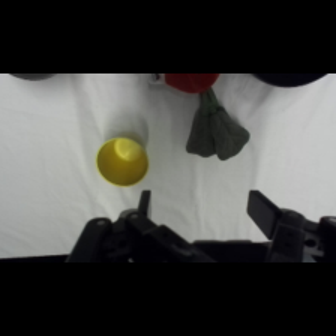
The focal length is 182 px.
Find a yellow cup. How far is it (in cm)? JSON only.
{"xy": [122, 161], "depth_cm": 34.6}
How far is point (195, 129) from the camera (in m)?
0.317
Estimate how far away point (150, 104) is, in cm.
31.3
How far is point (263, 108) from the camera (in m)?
0.325
